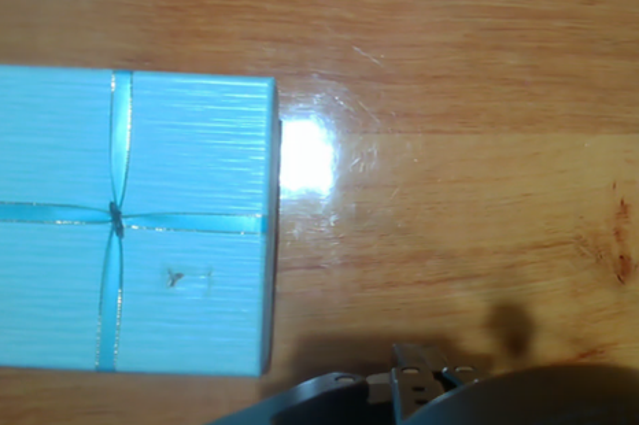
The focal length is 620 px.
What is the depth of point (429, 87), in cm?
38.7
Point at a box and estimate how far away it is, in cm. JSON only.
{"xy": [122, 195], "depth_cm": 30.7}
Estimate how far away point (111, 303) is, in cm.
30.5
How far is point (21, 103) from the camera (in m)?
0.308
